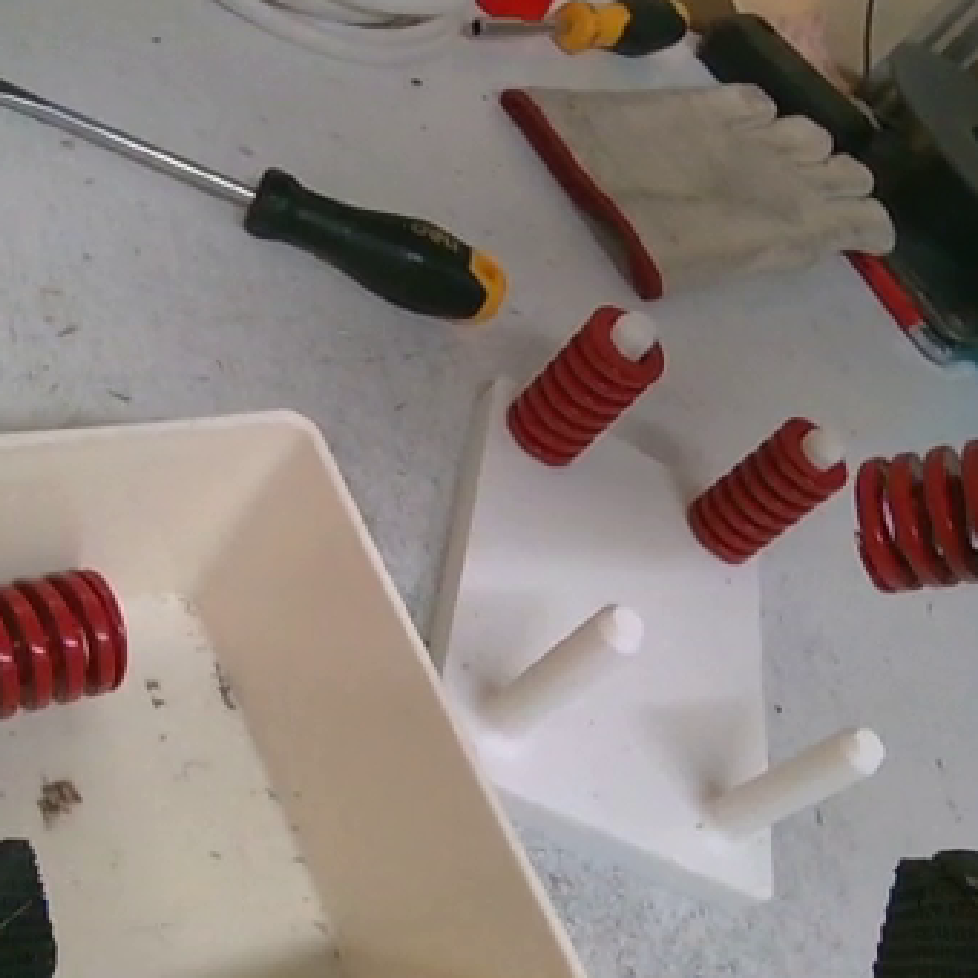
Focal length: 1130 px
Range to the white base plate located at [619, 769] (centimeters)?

It's about 33.3 centimeters away.

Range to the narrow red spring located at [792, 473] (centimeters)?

It's about 38.2 centimeters away.

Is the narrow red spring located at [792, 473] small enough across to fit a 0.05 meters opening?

yes

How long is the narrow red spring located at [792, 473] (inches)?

It measures roughly 2.3 inches.

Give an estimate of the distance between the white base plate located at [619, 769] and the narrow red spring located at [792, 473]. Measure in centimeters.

Estimated: 12.1 centimeters.

